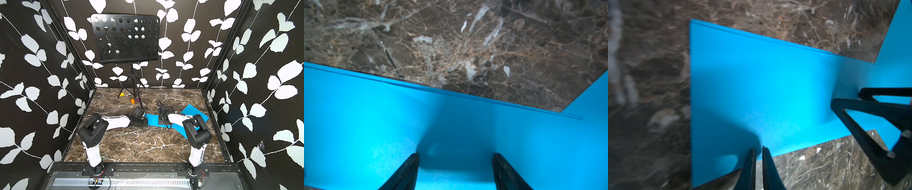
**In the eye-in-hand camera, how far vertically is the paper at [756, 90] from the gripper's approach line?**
up by 4.6 cm

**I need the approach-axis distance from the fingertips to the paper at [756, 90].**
roughly 2.3 cm

